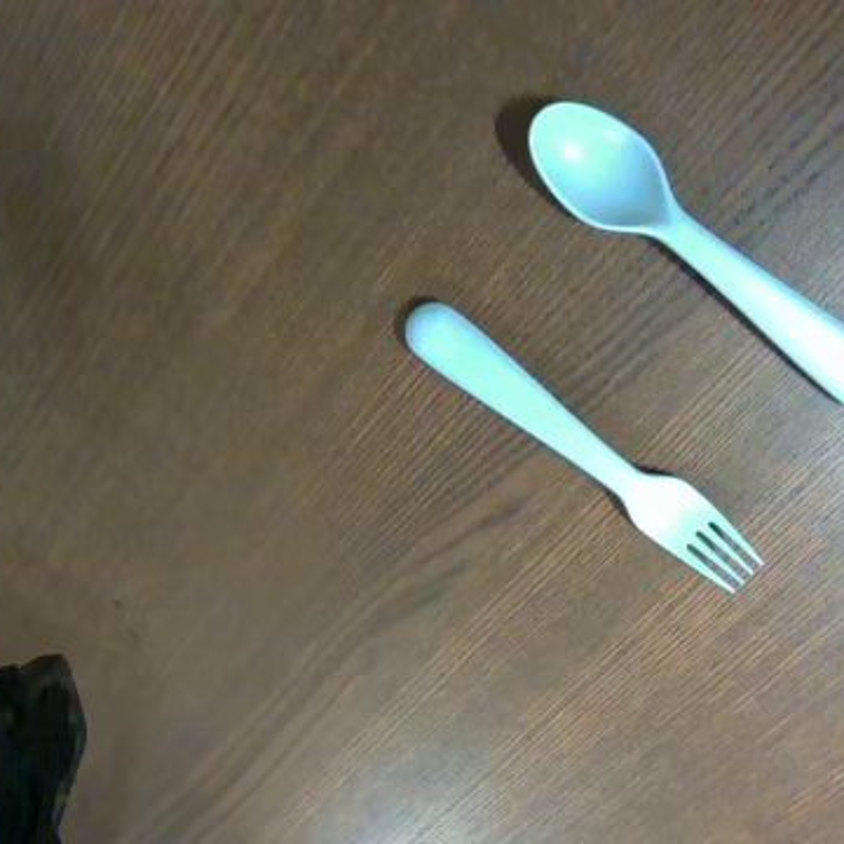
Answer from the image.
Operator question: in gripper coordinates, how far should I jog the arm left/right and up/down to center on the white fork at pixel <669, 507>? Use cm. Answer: The in-plane displacement from the gripper axis to the white fork at pixel <669, 507> amounts to 8.5 cm to the right and 8.1 cm down.
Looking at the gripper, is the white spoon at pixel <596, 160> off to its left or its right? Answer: I'd say right.
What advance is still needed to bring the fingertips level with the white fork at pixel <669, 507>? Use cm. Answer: 18.0 cm or so.
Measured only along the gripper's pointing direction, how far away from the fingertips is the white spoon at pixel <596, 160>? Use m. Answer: 0.199 m ahead.
